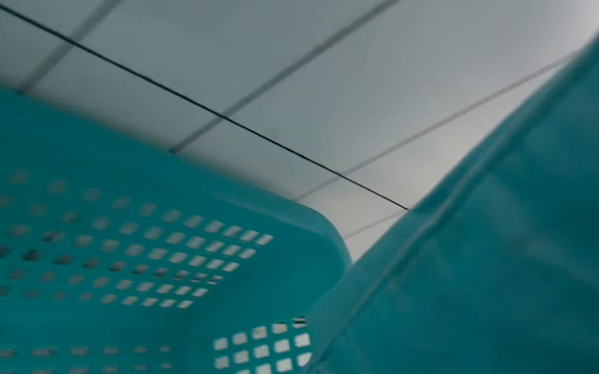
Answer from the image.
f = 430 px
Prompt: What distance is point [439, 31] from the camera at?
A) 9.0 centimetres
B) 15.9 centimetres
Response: B

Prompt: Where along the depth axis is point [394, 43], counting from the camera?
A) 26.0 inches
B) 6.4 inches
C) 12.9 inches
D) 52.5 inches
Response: B

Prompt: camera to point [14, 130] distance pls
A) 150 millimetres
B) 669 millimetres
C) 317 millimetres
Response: A

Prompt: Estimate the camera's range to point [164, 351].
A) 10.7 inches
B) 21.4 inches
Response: A

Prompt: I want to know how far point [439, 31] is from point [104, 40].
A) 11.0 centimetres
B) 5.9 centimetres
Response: A

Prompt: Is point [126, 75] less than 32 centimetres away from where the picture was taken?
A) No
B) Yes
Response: B

